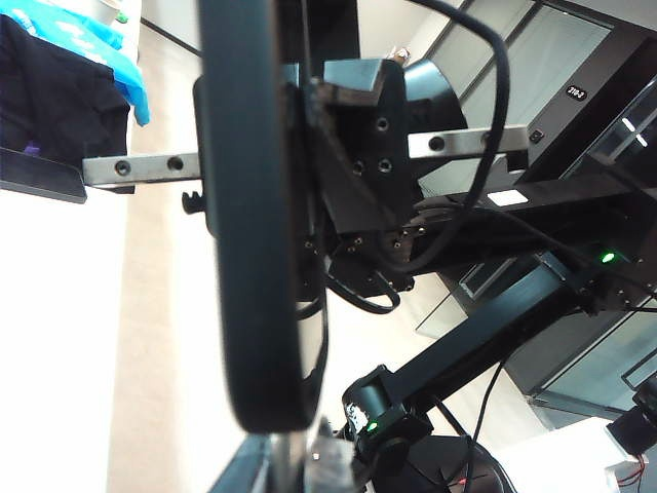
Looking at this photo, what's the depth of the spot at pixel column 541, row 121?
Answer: About 334.5 centimeters.
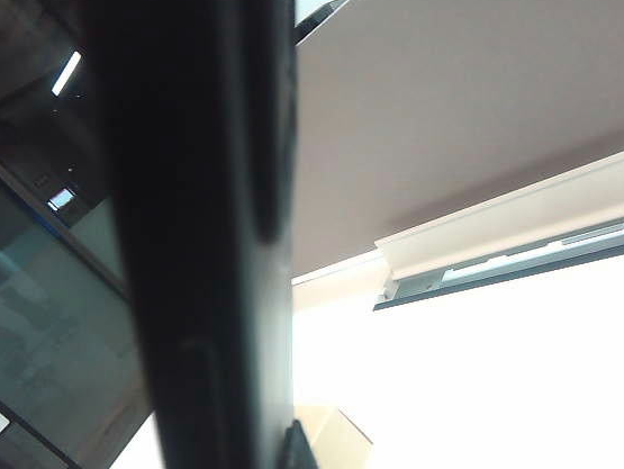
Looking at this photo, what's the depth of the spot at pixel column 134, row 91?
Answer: About 4.9 centimeters.
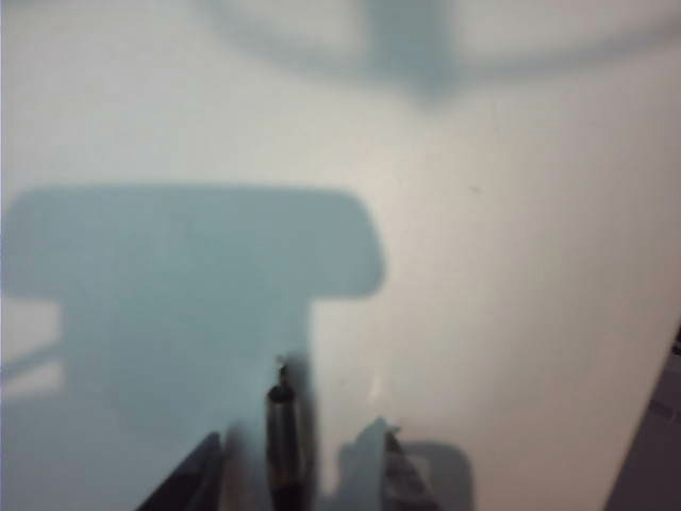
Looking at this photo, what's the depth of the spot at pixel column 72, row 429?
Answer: About 10.7 centimeters.
